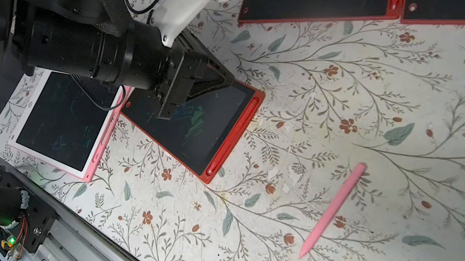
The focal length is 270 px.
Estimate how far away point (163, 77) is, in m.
0.250
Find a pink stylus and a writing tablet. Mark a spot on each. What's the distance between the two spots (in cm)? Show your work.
Pink stylus: pixel (360, 167), depth ≈ 30.2 cm
Writing tablet: pixel (63, 131), depth ≈ 53.6 cm
Gap across the image ≈ 45.4 cm
Depth gap = 53.6 - 30.2 = 23.4 cm
Straight-line distance = √(gap across the image² + depth gap²) = √(45.4² + 23.4²) = 51.1 cm
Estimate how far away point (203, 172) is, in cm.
37.8
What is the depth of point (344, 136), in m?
0.320
